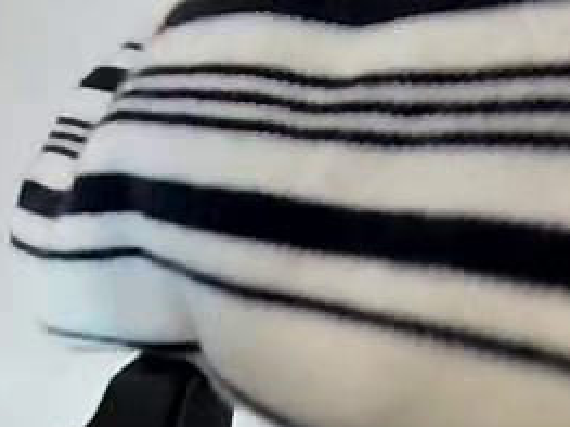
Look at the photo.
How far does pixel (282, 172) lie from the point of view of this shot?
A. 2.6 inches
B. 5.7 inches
A
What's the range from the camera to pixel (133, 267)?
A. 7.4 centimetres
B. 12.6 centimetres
A
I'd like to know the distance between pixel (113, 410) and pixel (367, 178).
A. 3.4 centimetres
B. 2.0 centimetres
A
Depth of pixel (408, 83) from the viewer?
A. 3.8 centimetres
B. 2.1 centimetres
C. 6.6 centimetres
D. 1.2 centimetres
C
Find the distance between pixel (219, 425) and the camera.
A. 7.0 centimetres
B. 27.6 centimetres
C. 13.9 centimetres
A
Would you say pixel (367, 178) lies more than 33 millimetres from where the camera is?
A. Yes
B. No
A
